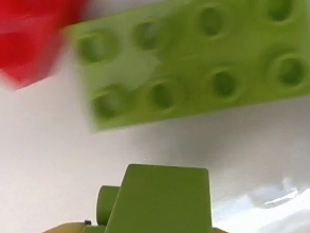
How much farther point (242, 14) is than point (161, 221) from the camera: 3.0 centimeters.
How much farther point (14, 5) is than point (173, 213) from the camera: 2.9 centimeters.
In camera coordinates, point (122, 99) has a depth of 11.5 centimeters.
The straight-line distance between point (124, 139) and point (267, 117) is 4.3 centimeters.
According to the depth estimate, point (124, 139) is 13.0 centimeters from the camera.
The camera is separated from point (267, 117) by 12.0 centimeters.
